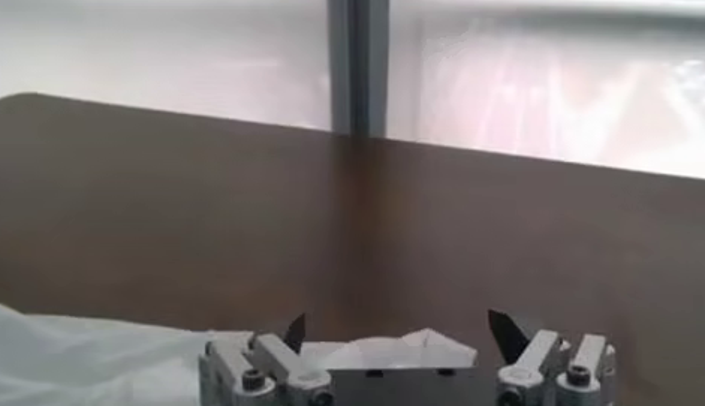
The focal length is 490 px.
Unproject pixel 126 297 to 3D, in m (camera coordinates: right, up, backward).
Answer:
(-0.181, -0.076, -0.402)

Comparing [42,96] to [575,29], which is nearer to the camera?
[575,29]

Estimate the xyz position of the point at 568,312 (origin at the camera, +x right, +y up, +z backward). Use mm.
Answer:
(167, -85, -374)

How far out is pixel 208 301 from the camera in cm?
39.6

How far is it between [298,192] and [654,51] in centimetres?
57.0

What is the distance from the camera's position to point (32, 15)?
3.242ft

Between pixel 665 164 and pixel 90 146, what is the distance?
85.3 centimetres

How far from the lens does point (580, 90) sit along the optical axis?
759mm

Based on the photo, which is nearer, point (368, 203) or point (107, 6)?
point (368, 203)

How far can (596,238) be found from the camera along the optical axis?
460mm

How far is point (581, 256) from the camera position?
17.12 inches

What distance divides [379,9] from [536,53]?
0.26m

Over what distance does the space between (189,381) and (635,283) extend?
35.3cm

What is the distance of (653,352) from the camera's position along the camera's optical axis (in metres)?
0.34

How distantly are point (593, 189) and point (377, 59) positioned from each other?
42.7cm

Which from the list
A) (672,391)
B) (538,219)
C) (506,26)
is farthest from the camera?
(506,26)

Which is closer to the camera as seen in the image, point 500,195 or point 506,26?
point 500,195

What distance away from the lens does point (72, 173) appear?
0.60 meters

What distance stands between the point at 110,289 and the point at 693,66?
2.633ft

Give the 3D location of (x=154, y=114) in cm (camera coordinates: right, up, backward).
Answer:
(-30.3, 13.5, -77.1)

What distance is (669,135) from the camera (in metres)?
0.74

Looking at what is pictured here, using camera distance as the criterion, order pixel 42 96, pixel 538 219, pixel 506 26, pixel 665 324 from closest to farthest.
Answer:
pixel 665 324 < pixel 538 219 < pixel 506 26 < pixel 42 96

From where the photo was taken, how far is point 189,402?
11.00 inches
